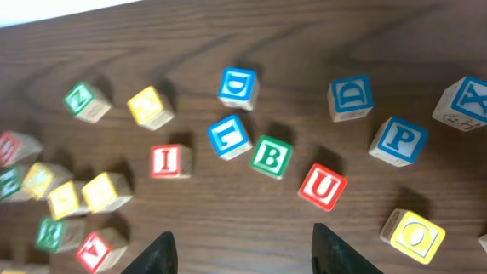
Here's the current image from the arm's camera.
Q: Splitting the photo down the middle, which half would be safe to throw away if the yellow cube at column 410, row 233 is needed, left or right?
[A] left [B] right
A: [A] left
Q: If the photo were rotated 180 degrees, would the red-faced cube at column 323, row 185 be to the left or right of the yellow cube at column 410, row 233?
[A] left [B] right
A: [B] right
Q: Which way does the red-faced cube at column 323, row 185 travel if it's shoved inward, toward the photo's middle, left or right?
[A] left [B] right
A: [A] left
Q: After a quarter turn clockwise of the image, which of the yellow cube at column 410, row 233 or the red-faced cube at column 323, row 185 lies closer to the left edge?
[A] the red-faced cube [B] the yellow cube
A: [B] the yellow cube
